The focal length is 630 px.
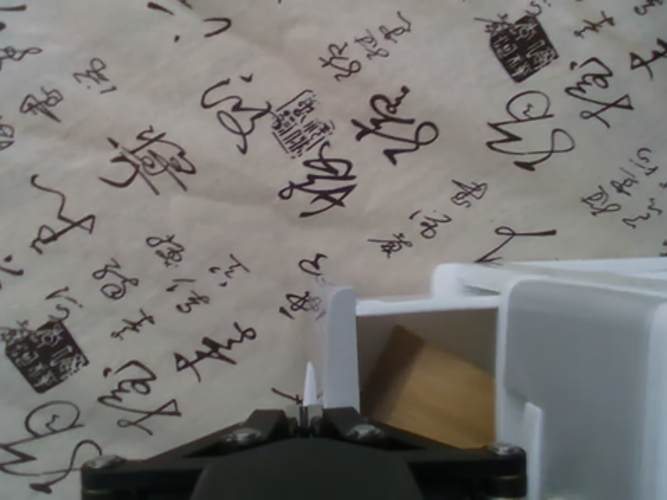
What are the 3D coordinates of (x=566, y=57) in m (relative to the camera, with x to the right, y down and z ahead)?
(0.130, -0.108, 0.355)

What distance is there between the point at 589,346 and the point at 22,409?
0.895 feet

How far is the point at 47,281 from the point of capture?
0.32 m

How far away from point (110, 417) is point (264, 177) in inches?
5.87

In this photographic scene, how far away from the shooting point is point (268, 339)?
33.7 centimetres

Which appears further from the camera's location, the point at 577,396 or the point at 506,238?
the point at 506,238

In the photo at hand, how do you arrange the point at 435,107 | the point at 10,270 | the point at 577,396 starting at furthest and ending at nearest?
the point at 435,107 > the point at 10,270 > the point at 577,396

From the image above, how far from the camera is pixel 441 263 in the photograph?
34.8 centimetres

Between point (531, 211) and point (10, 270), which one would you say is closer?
point (10, 270)

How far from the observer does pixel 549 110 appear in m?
0.35

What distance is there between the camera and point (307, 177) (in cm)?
33.6

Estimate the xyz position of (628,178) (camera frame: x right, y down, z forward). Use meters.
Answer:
(0.167, -0.040, 0.360)

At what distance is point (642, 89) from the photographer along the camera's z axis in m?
0.36

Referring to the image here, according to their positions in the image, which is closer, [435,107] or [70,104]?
[70,104]

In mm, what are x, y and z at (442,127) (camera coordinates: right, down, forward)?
(60, -68, 345)

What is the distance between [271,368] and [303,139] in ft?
0.41

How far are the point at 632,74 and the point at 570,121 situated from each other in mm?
46

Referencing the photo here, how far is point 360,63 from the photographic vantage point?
33.8cm

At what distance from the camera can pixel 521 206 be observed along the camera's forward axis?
0.35 metres

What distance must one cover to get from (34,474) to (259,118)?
218 millimetres

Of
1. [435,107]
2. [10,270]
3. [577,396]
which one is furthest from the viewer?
[435,107]

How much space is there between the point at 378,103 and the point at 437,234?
78 mm

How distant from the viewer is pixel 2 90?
1.030ft
